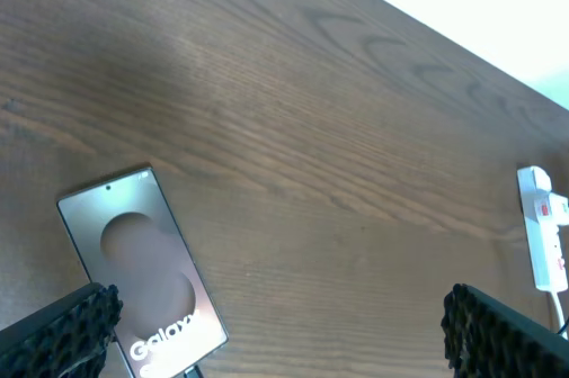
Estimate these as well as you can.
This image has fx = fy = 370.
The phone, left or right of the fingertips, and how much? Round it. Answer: left: 12 centimeters
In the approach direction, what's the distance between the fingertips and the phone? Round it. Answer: 17 centimeters
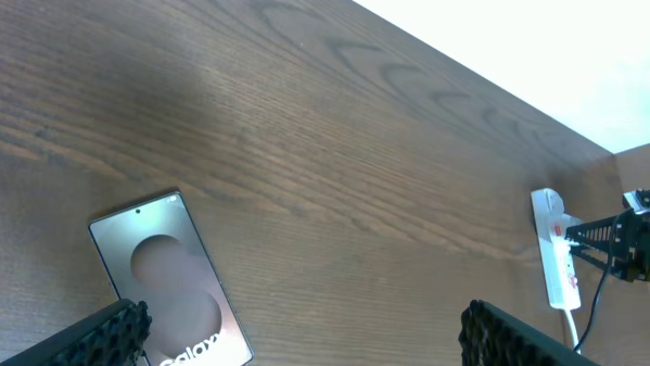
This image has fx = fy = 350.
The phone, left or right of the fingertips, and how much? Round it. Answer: left: 12 centimeters
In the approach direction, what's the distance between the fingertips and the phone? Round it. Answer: 17 centimeters
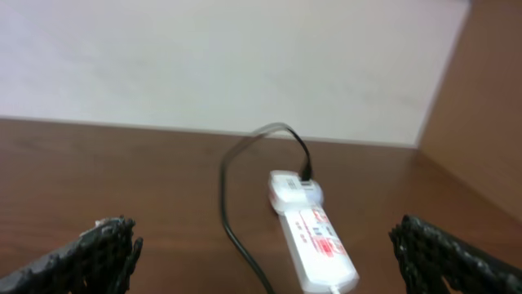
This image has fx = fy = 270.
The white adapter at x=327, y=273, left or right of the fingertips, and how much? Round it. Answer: right: 7 centimeters
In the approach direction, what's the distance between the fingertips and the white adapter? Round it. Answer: 13 centimeters
